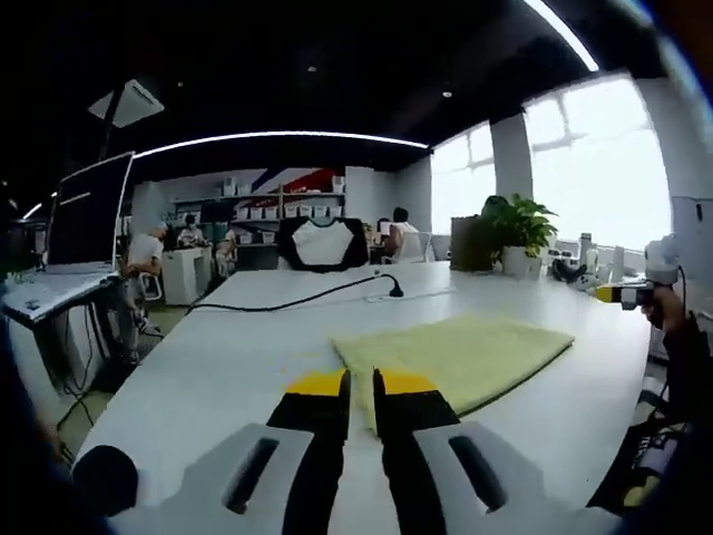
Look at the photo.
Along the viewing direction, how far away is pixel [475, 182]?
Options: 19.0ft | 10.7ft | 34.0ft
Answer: 10.7ft
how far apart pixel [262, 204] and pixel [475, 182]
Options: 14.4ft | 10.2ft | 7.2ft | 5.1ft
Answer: 14.4ft
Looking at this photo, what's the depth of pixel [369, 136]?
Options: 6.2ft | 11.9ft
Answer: 11.9ft
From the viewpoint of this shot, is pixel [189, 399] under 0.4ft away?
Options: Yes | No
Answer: No
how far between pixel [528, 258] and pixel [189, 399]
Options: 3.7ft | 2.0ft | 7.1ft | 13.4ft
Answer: 3.7ft
